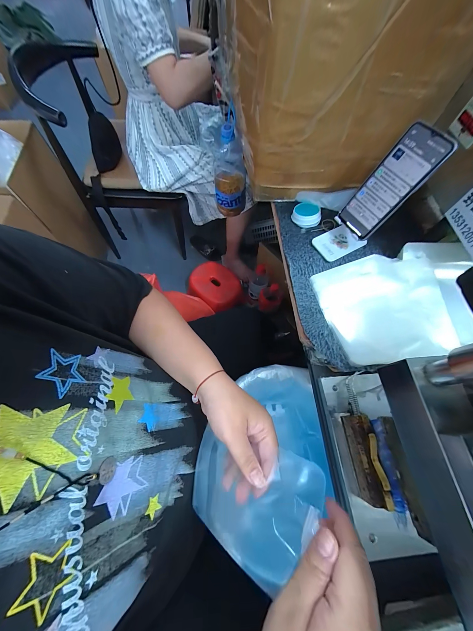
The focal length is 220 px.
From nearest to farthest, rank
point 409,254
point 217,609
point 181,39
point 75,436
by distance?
point 75,436 → point 217,609 → point 409,254 → point 181,39

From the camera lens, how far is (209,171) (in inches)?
32.39

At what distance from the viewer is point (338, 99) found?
0.332 meters

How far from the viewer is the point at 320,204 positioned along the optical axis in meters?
0.427

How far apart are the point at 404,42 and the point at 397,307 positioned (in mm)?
365

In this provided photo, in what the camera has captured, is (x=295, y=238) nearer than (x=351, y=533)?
No

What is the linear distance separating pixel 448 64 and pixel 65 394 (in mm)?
617

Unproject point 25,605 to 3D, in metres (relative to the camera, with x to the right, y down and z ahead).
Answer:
(-0.155, 0.213, 0.160)

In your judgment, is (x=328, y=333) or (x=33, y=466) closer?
(x=33, y=466)

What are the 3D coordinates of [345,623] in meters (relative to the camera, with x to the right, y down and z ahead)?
(0.073, 0.207, 0.147)

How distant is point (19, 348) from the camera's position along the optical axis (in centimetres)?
19.4

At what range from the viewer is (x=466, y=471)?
19.6cm

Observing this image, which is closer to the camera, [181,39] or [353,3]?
[353,3]

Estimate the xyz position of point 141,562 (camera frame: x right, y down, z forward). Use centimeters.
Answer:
(-10.7, 27.8, 24.6)

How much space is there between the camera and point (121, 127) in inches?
42.79

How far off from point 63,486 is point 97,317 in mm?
172

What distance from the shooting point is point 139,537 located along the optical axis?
25.1 centimetres

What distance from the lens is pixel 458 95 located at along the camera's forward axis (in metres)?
0.331

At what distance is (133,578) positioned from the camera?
232 millimetres

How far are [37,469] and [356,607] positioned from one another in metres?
0.267

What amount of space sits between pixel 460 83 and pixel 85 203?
119.6 cm

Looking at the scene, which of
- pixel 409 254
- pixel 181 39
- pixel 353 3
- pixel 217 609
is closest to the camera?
pixel 353 3

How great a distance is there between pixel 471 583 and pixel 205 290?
39.66 inches
